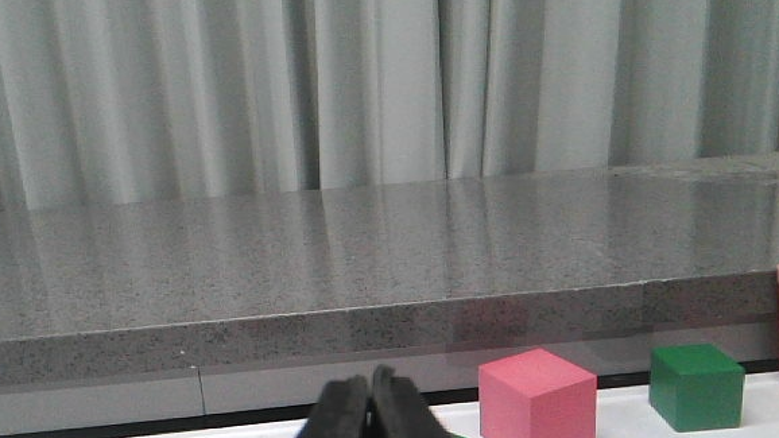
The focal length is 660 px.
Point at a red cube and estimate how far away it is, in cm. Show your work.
Pixel: (538, 399)
Endpoints: (480, 410), (595, 410)
Size in the image = 595 - 480 = 115 px
Real size ≈ 8.2 cm
Distance from the camera = focal length · real size / size in the image = 660 · 8.2 / 115 = 47.1 cm
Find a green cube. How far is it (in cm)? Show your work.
Pixel: (697, 383)
Endpoints: (697, 345), (697, 430)
Size in the image = 430 - 345 = 85 px
Real size ≈ 6.6 cm
Distance from the camera = focal length · real size / size in the image = 660 · 6.6 / 85 = 51.2 cm
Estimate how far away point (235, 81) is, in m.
1.116
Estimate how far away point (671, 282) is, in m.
0.545
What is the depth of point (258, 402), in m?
0.558
